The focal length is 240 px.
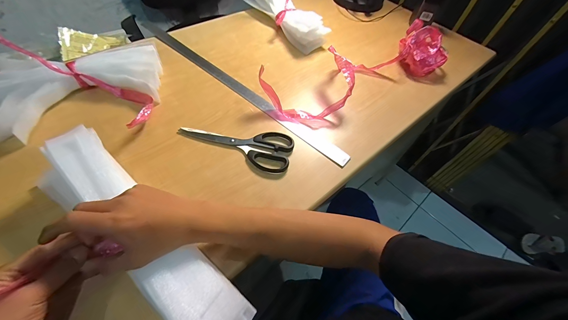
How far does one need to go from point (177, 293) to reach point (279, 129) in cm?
30.0

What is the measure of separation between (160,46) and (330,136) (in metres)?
0.47

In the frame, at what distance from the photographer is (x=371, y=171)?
52.64 inches

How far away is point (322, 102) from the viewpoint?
0.53 meters

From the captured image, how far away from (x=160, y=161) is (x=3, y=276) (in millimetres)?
212

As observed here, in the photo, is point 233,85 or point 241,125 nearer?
point 241,125

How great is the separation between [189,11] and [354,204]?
128.5 cm

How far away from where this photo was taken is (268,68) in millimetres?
571

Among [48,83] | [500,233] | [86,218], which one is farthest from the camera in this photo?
[500,233]

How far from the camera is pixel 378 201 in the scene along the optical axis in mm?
1302

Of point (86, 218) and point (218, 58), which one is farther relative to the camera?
point (218, 58)

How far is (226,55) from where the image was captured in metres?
0.59

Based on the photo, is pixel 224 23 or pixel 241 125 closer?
pixel 241 125

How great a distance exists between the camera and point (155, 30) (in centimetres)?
61.5

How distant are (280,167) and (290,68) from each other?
29.0 centimetres

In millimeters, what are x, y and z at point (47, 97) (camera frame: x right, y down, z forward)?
(-409, -108, 418)

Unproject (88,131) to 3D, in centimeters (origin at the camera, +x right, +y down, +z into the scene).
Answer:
(-26.4, -3.8, 32.6)

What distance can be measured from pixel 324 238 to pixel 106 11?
1.36 m

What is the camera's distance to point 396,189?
1316 mm

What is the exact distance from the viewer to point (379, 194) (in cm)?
131.8

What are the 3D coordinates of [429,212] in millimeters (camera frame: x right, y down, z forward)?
(765, 277, 1274)

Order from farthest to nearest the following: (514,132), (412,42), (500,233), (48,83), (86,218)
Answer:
(500,233) → (514,132) → (412,42) → (48,83) → (86,218)

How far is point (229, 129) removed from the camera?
1.465 feet
